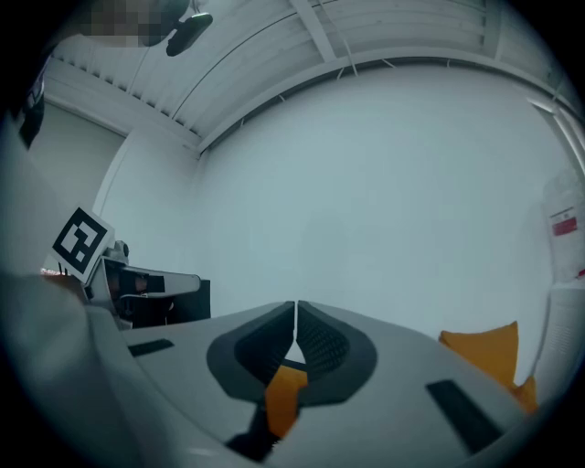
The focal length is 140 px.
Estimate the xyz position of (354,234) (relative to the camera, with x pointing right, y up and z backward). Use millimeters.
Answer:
(247, 1, -553)

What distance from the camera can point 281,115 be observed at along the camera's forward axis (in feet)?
3.194

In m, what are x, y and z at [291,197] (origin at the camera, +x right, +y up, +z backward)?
(-0.023, 0.202, -0.741)

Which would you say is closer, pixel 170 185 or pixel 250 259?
pixel 250 259

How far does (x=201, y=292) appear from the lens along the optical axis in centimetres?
86.7

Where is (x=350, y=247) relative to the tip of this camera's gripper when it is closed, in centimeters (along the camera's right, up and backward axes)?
(23.6, 0.1, -44.3)

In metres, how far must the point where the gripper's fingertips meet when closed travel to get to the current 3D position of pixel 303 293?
0.545

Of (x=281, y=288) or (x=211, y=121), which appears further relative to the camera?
(x=211, y=121)

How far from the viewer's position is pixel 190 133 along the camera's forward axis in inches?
51.85

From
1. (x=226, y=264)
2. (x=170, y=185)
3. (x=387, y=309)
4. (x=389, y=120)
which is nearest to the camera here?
(x=387, y=309)

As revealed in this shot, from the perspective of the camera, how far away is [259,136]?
1.044 meters

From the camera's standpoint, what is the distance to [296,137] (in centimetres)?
82.6

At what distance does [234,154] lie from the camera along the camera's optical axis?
1.168 m

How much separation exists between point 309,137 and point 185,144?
1710mm

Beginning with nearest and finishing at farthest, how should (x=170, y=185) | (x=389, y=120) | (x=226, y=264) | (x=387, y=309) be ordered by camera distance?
(x=387, y=309), (x=389, y=120), (x=226, y=264), (x=170, y=185)

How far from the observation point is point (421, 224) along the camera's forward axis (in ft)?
1.406

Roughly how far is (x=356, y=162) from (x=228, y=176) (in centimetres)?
103.8

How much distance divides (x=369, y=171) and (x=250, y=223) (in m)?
0.723

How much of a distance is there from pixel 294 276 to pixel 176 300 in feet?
2.659

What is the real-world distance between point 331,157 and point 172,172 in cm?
173.7

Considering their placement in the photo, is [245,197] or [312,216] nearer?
[312,216]

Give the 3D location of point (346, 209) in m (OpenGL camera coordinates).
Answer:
(0.229, 0.111, -0.587)

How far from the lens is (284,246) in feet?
2.292

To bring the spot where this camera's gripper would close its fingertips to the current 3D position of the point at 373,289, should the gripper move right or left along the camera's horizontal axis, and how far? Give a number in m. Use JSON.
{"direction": "right", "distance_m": 0.309}

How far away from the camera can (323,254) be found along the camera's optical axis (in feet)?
1.962

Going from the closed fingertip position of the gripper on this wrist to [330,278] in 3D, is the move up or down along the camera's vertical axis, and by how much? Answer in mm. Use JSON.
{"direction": "down", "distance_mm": 132}

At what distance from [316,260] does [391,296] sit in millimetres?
340
